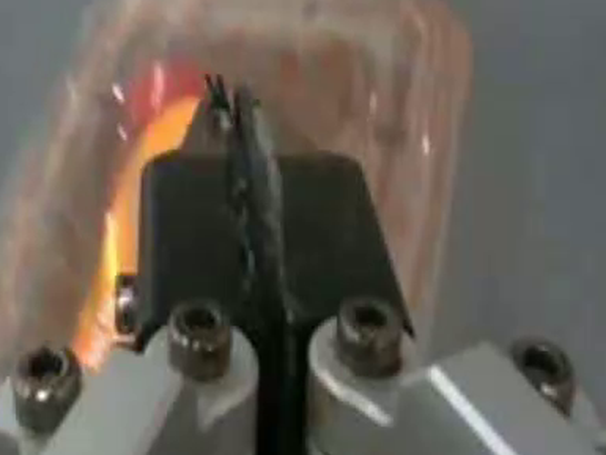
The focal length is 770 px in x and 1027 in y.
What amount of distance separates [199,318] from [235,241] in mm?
17

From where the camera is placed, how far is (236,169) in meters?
0.121

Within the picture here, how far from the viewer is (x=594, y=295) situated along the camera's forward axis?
19.0 cm

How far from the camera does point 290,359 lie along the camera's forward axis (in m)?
0.099

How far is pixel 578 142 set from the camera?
208 millimetres

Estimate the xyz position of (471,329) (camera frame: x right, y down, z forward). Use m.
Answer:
(0.038, 0.017, 0.192)

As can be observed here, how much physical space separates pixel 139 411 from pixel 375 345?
0.099ft

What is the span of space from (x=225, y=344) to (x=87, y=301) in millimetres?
138

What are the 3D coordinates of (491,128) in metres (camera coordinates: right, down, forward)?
(0.049, -0.020, 0.215)

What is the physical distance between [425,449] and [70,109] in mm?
193

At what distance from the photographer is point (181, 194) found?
114 millimetres

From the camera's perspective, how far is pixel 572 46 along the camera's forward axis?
221 millimetres

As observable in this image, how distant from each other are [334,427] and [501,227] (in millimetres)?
118

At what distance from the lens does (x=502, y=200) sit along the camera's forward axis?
20.5cm

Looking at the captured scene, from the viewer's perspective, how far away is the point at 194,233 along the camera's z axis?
10.8 centimetres

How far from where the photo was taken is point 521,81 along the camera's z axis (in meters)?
0.219

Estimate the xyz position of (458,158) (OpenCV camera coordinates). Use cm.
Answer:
(4.0, -1.4, 21.3)
